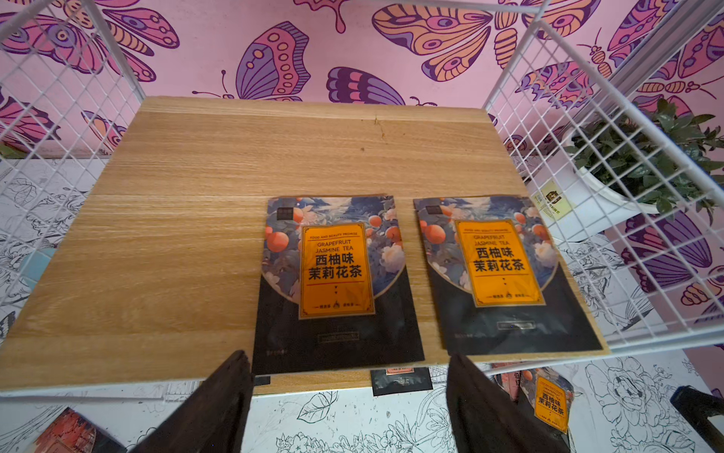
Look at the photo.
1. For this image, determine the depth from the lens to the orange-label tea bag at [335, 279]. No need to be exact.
14 cm
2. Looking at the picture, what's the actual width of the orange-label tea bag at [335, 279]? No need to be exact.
4 cm
